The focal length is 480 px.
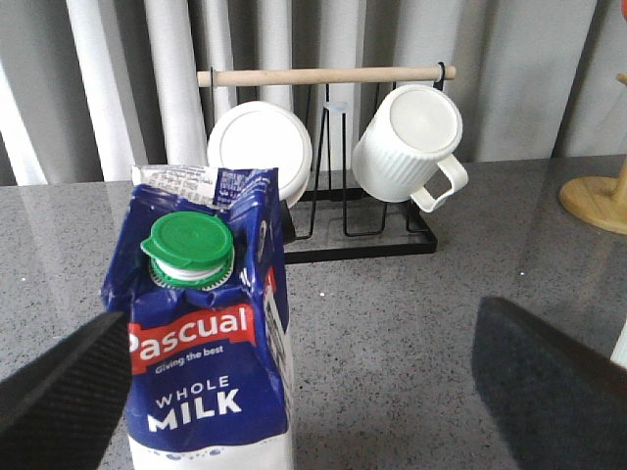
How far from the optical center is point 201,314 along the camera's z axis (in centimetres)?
18.2

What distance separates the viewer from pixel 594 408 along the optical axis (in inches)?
2.65

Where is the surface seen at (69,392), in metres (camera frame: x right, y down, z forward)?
(-0.038, 0.028, 0.075)

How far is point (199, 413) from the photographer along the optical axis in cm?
19.4

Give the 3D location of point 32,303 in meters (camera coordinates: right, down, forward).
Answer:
(-0.250, 0.080, 0.432)

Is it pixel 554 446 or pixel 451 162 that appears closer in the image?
pixel 554 446

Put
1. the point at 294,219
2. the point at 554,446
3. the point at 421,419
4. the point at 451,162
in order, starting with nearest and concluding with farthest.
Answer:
the point at 554,446 < the point at 421,419 < the point at 451,162 < the point at 294,219

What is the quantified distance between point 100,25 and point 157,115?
12.9cm

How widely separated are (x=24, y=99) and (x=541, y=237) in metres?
0.611

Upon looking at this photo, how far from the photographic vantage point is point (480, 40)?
2.131 ft

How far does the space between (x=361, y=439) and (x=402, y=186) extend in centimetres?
22.8

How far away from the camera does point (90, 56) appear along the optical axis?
0.553m

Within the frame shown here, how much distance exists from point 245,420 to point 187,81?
1.526ft

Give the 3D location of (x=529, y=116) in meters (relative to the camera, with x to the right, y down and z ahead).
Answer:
(0.301, -0.136, 0.676)

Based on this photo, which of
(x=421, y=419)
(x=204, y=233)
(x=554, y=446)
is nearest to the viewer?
(x=554, y=446)

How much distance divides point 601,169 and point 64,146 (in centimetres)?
72.5

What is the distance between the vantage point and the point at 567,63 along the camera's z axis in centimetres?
62.9

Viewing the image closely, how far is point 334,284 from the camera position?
459 mm

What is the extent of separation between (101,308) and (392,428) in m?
0.266

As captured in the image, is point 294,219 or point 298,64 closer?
point 294,219

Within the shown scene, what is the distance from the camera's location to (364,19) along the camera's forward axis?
566 mm

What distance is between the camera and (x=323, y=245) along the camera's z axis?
509 millimetres

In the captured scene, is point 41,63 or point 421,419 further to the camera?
point 41,63
